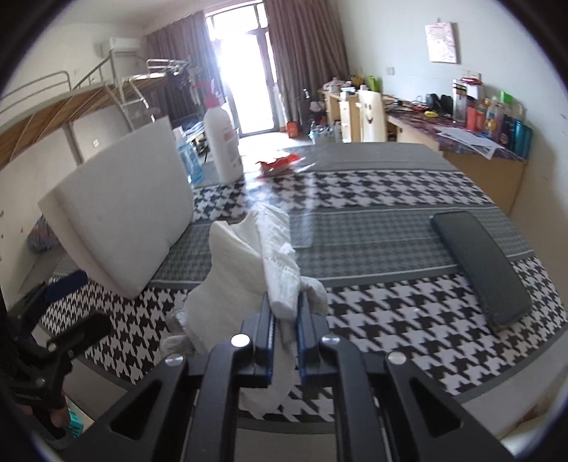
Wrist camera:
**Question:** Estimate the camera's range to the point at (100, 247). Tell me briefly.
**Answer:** Close to 158mm.

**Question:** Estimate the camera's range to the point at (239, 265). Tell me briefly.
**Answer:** Close to 136mm.

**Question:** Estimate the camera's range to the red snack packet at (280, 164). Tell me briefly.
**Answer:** Close to 368mm.

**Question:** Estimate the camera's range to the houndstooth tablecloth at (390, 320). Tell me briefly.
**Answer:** Close to 154mm.

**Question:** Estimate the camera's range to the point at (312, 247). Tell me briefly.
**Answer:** Close to 231mm.

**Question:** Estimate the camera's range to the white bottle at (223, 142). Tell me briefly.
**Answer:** Close to 333mm.

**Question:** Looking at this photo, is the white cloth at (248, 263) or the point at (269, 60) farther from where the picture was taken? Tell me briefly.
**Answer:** The point at (269, 60) is the farther one.

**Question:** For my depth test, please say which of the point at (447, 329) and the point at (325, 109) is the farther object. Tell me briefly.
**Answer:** The point at (325, 109) is further.

